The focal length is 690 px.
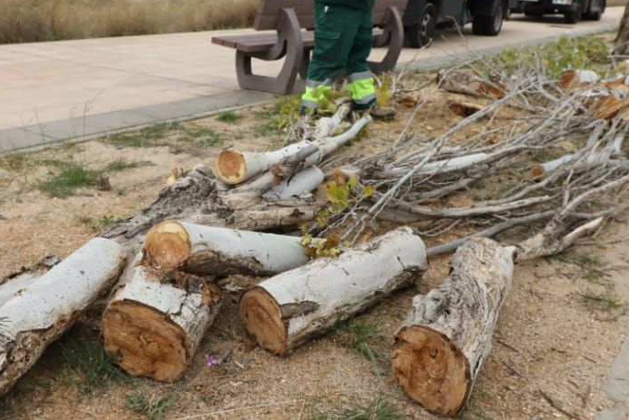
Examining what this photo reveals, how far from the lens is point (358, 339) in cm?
295

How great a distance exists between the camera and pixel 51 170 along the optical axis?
475 cm

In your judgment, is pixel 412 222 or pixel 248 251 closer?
pixel 248 251

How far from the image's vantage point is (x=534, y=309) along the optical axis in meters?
3.37

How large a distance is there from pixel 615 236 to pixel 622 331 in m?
1.26

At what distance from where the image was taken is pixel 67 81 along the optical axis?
8.31 metres

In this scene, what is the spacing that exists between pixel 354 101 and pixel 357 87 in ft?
0.45

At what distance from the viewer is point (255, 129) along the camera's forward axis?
20.4 ft

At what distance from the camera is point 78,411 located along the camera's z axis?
96.1 inches

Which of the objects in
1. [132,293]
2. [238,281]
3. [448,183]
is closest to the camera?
[132,293]

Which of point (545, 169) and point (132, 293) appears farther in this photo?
point (545, 169)

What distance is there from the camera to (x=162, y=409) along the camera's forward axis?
2.47m

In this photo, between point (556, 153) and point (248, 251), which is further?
point (556, 153)

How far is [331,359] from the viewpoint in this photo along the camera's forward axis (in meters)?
2.83

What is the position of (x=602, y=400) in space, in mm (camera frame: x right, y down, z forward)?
(1099, 725, 2749)

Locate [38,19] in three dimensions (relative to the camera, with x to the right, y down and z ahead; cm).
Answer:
(-527, -363, 1279)

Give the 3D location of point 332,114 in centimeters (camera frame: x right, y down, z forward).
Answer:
(14, -80, 574)

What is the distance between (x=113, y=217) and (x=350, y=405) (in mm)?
2031

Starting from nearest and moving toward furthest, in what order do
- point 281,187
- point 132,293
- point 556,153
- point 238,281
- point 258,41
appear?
1. point 132,293
2. point 238,281
3. point 281,187
4. point 556,153
5. point 258,41

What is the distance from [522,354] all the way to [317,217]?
1.17m

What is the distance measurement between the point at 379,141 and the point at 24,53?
286 inches

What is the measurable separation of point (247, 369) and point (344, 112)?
10.8 ft

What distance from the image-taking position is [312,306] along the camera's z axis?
2.76 metres
